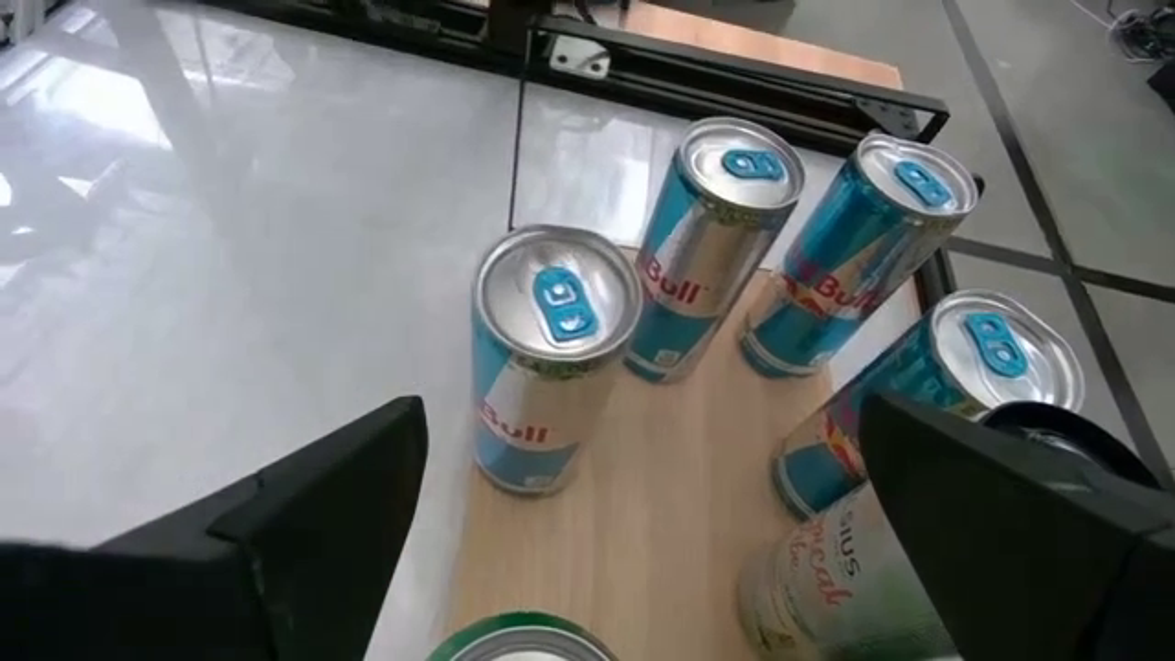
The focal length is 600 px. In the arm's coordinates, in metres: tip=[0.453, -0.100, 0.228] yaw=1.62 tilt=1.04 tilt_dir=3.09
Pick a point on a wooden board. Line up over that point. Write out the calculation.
Wooden board: pixel (617, 553)
Going straight down, the gripper lands at: (523, 659)
Offset right in the image: about 0.036 m
Offset up in the image: about 0.036 m
Image right, in the arm's axes = (cos(yaw), sin(yaw)) = (cos(1.62), sin(1.62)) = (-0.049, 0.999)
Image up, in the arm's axes = (-sin(yaw), cos(yaw)) = (-0.999, -0.049)
Move = offset right * image right + offset up * image up = 0.036 * (-0.049, 0.999) + 0.036 * (-0.999, -0.049) = (-0.038, 0.034) m
New position = tip + move = (0.453, -0.100) + (-0.038, 0.034) = (0.415, -0.066) m
Distance to move = sqrt((-0.038)^2 + 0.034^2) = 0.051 m
Lined up to begin with (within 0.02 m)? 0.051 >= 0.02, so no
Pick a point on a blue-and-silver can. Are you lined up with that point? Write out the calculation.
Blue-and-silver can: pixel (900, 199)
Going straight down, the gripper lands at: (523, 659)
Offset right in the image: about 0.123 m
Offset up in the image: about 0.136 m
Image right, in the arm's axes = (cos(yaw), sin(yaw)) = (cos(1.62), sin(1.62)) = (-0.049, 0.999)
Image up, in the arm's axes = (-sin(yaw), cos(yaw)) = (-0.999, -0.049)
Move = offset right * image right + offset up * image up = 0.123 * (-0.049, 0.999) + 0.136 * (-0.999, -0.049) = (-0.142, 0.116) m
New position = tip + move = (0.453, -0.100) + (-0.142, 0.116) = (0.311, 0.016) m
Distance to move = sqrt((-0.142)^2 + 0.116^2) = 0.183 m
Lined up (within 0.02 m)? 0.183 >= 0.02, so no
